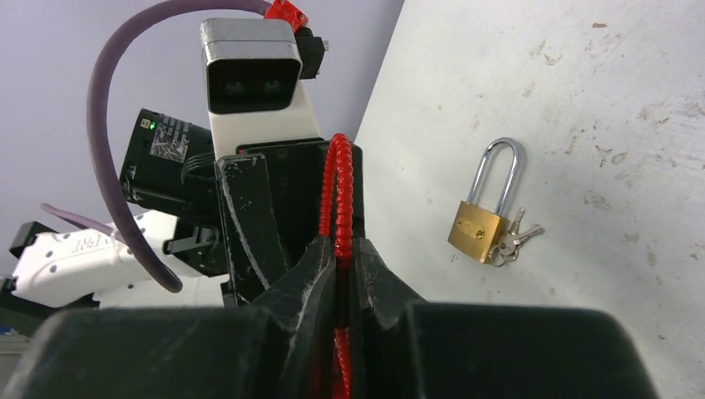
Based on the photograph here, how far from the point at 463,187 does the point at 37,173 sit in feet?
2.223

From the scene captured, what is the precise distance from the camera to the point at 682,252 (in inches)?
8.12

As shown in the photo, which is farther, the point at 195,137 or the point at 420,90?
the point at 420,90

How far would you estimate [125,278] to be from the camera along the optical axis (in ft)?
1.158

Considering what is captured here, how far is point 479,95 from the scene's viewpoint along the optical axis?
0.391m

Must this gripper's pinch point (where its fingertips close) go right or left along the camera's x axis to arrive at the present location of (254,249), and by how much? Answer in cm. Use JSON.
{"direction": "left", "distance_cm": 4.0}

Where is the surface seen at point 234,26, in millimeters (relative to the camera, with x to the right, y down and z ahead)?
(-50, -75, 155)

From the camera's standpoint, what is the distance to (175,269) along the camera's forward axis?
322 millimetres

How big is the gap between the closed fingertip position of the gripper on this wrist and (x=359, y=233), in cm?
3.4

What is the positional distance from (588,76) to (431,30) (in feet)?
0.920

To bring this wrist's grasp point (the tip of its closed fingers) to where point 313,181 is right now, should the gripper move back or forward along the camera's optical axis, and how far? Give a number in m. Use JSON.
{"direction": "forward", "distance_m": 0.041}

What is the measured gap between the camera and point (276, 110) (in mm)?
191

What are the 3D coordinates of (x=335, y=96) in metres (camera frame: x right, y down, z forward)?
(-0.027, -0.194, 0.689)

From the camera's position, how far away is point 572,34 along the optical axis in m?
0.299

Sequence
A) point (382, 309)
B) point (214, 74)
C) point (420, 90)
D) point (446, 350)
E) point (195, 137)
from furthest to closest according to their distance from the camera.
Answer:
1. point (420, 90)
2. point (195, 137)
3. point (214, 74)
4. point (382, 309)
5. point (446, 350)

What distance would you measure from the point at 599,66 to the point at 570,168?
8.0 cm

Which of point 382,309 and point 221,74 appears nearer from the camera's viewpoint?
point 382,309

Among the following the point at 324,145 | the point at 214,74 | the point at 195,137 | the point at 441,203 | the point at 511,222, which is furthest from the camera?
the point at 441,203

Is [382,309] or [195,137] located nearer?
[382,309]

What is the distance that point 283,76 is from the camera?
169 mm

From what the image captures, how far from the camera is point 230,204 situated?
0.165 m

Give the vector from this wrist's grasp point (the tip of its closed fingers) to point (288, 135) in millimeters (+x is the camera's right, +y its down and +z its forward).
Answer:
(-30, -53, 45)

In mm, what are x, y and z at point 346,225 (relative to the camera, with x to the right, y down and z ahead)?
(-1, 9, 126)

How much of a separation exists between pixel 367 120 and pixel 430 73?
0.183 meters

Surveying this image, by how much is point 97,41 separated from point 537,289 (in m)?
0.671

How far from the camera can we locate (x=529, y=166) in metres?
0.314

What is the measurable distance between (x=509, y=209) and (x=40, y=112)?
68.7 centimetres
